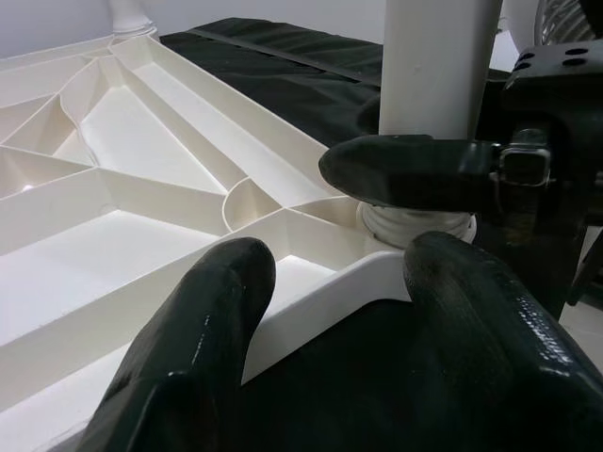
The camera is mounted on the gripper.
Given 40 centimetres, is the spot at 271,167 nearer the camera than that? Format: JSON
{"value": true}
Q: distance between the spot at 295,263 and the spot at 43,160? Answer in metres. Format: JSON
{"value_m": 0.113}
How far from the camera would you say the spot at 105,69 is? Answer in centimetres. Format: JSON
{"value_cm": 24.9}
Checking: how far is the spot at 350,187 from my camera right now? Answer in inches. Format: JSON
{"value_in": 4.6}
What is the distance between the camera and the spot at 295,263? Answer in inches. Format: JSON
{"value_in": 5.2}
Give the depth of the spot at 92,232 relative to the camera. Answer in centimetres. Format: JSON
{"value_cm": 14.7}
